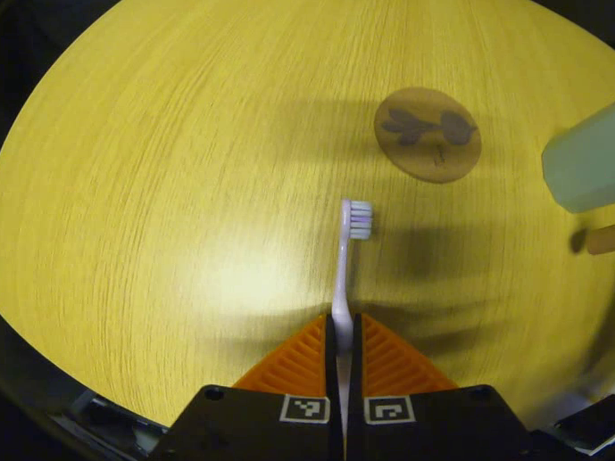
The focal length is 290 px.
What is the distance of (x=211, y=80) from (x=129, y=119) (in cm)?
7.7

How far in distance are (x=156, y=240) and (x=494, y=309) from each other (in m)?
0.235

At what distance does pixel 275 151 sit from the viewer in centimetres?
18.0

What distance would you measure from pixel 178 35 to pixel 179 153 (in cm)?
16.4

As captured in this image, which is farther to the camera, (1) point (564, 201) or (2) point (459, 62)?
(2) point (459, 62)

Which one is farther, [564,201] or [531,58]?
[531,58]

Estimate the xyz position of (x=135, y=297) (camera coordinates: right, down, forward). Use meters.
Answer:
(-0.121, 0.054, 0.168)

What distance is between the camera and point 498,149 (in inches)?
6.99

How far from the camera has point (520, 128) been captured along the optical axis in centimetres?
18.0

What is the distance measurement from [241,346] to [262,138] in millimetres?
153

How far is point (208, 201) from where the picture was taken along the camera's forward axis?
0.176m

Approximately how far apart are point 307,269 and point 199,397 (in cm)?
10.9

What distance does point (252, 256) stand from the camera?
171 mm

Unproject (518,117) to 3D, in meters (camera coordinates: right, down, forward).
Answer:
(0.182, -0.111, 0.182)

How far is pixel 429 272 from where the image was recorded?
16.7cm

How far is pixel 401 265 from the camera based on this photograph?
169 mm

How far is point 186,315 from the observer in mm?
167

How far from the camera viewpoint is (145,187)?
178mm

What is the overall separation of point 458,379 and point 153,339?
212mm

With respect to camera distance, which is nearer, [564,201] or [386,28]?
[564,201]

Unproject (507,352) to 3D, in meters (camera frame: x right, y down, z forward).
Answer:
(0.142, 0.109, 0.156)
